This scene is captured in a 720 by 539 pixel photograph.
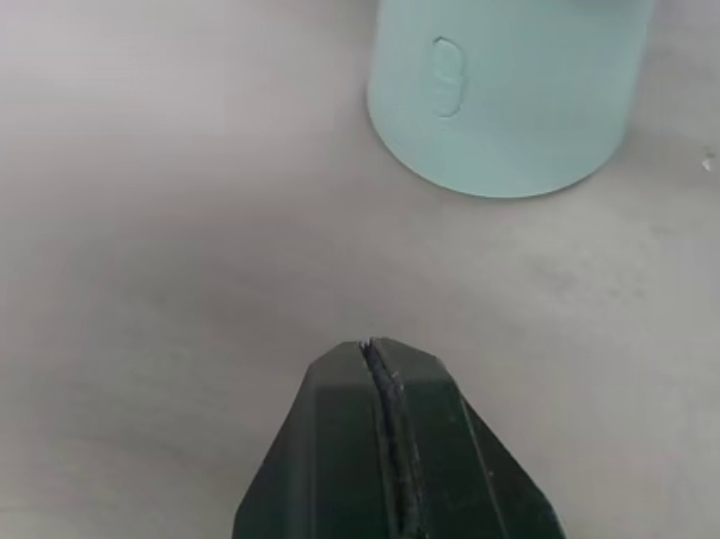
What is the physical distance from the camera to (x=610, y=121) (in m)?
0.190

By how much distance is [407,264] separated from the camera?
0.180 metres

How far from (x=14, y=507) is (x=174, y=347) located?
0.050m

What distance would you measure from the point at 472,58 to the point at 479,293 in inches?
2.28

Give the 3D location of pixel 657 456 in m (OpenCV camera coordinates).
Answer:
(0.066, 0.042, 0.148)

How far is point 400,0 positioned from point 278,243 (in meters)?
0.070

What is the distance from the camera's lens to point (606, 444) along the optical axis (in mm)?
149

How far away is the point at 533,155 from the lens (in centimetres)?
18.5

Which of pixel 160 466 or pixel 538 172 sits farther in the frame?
pixel 538 172

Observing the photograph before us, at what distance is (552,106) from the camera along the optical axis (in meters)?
0.175

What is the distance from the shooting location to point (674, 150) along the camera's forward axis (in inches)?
8.02

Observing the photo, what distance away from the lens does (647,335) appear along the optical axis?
0.166 m

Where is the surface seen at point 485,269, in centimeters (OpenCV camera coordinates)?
(3.3, 0.0, 17.9)

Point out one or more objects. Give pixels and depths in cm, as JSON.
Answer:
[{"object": "small button", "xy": [445, 70], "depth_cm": 17.3}]

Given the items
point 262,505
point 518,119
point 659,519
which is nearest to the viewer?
point 262,505

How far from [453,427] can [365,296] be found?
104 mm

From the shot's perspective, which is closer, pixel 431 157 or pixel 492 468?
pixel 492 468

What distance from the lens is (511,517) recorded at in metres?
0.063
